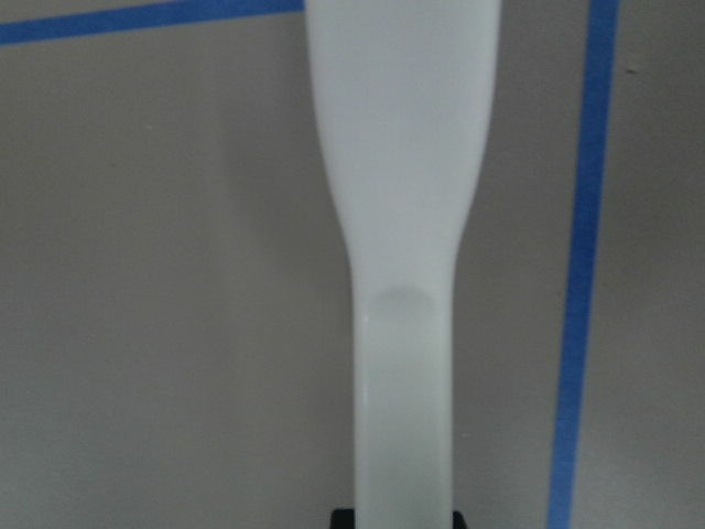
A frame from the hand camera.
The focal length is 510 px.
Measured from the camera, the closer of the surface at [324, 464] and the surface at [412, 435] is the surface at [412, 435].
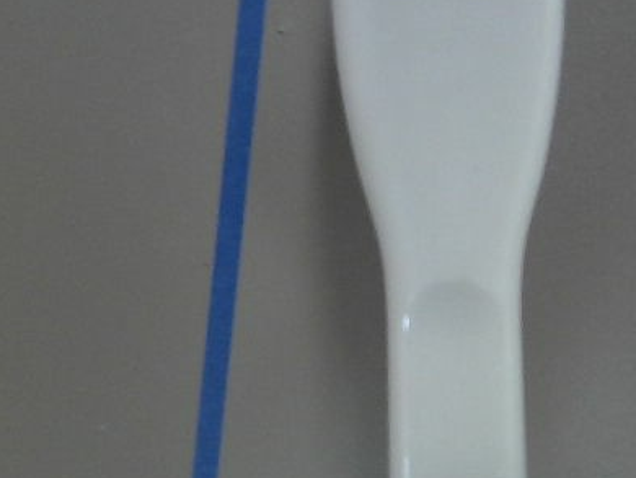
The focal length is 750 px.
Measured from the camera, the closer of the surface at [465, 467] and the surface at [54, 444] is the surface at [465, 467].
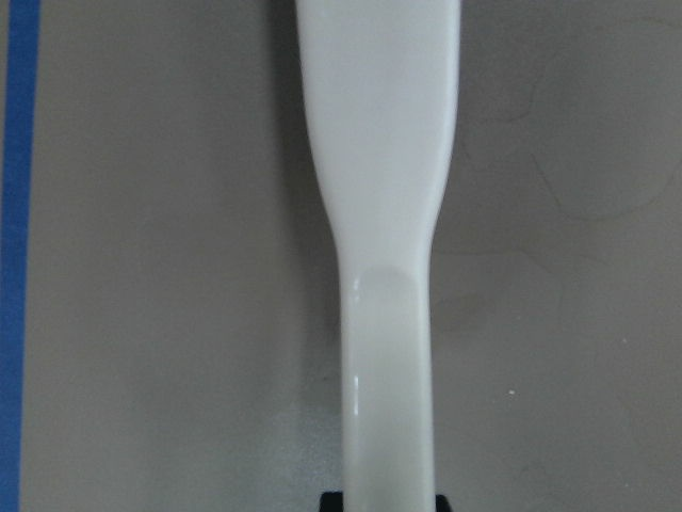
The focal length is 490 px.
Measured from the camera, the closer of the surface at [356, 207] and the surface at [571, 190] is the surface at [356, 207].
